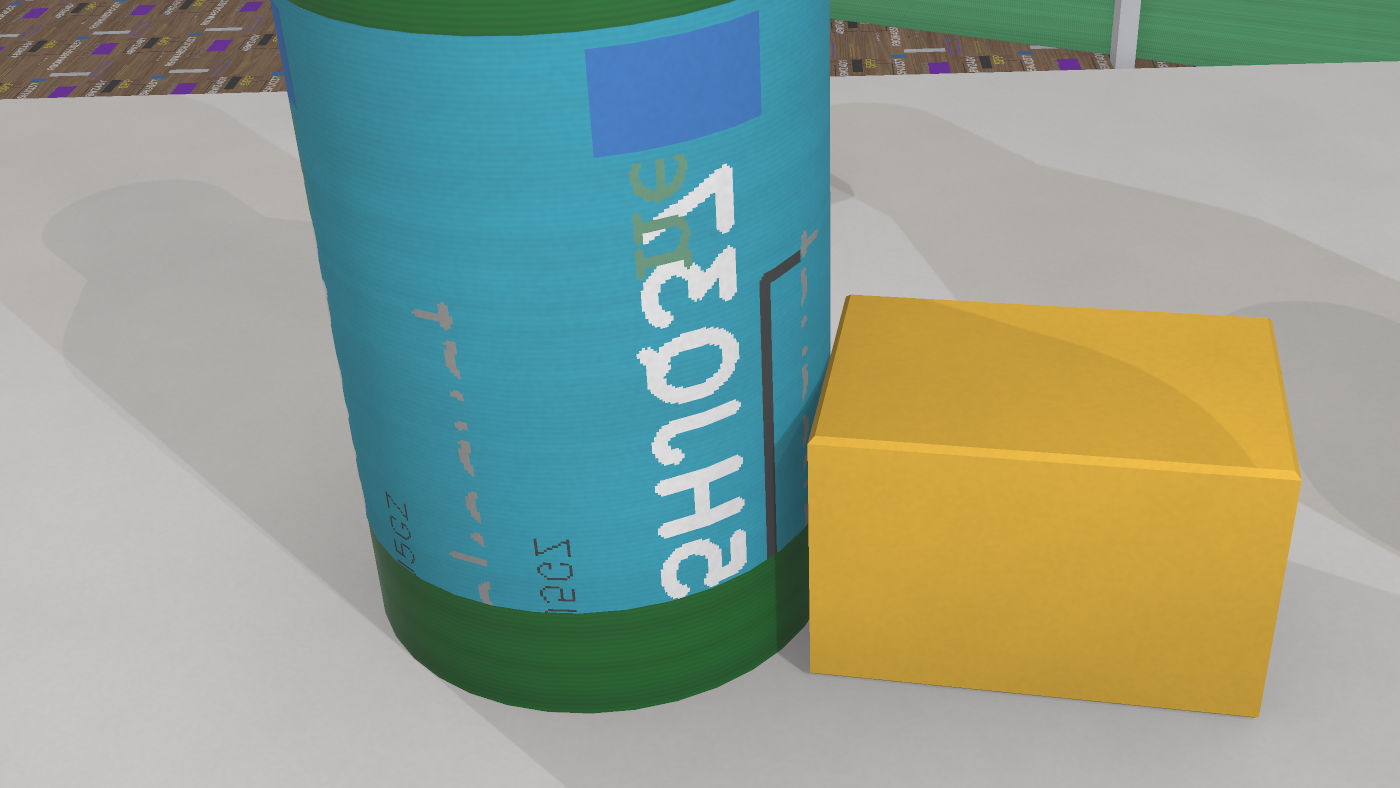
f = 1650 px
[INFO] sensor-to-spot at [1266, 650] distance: 180 mm
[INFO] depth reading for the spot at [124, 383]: 260 mm
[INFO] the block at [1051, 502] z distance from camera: 175 mm
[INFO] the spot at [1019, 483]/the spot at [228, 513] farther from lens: The spot at [228, 513]
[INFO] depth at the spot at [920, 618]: 187 mm
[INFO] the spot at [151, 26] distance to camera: 3013 mm
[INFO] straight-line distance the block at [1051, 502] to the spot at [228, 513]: 116 mm
